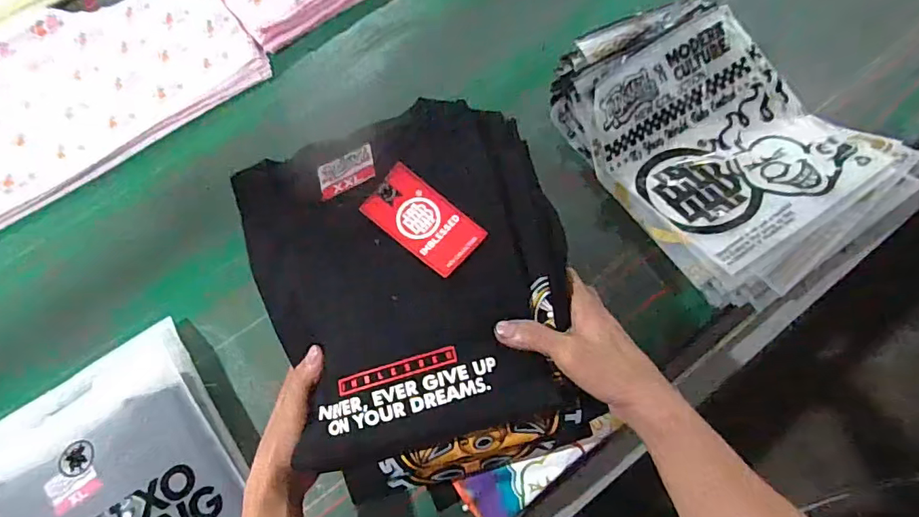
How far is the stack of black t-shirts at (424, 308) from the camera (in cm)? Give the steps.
Edges: (379, 121), (462, 477)
Physical size ≈ 29.6 cm
Size in the image = √((462 − 379)² + (477 − 121)²) = 366 px
Focal length ≈ 520 px
Depth = focal length × physical size / size in the image = 520 × 29.6 / 366 = 42.1 cm
